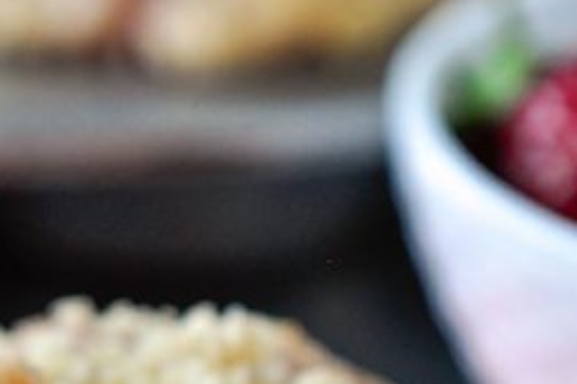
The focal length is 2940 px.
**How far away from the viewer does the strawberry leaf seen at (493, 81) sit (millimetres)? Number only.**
344

